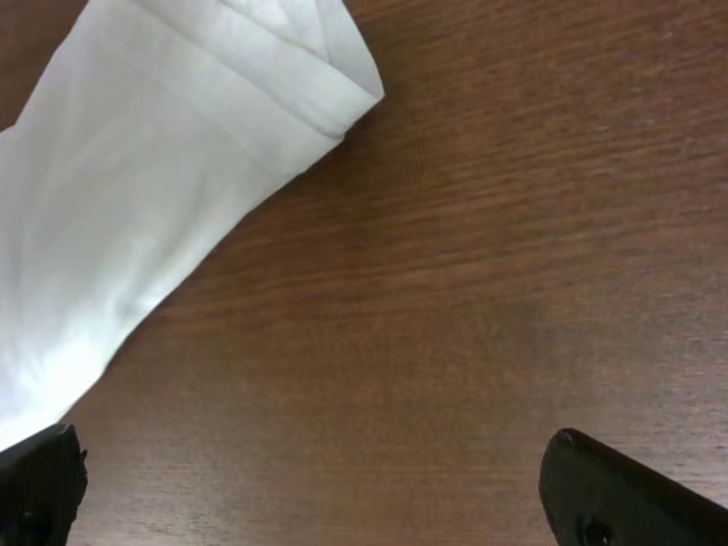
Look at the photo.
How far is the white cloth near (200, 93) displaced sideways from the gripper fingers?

For the white cloth near (200, 93): 45 millimeters to the left.

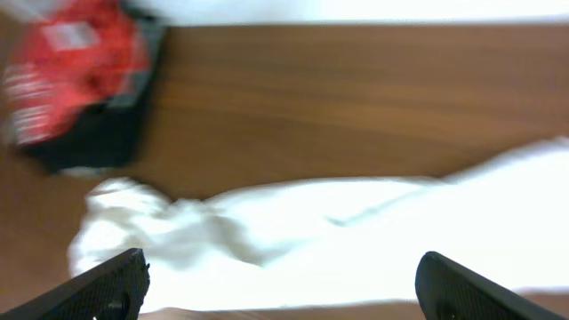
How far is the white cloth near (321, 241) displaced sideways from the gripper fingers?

For the white cloth near (321, 241): 42 millimeters to the right.

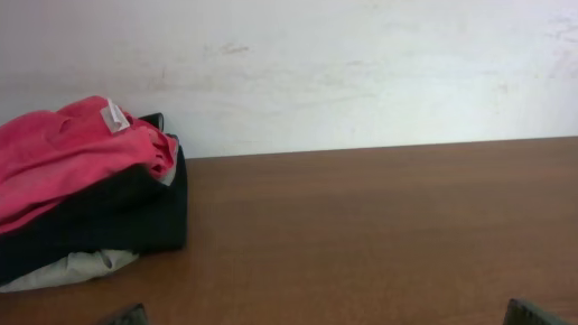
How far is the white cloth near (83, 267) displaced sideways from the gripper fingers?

For the white cloth near (83, 267): 230 millimeters to the left.

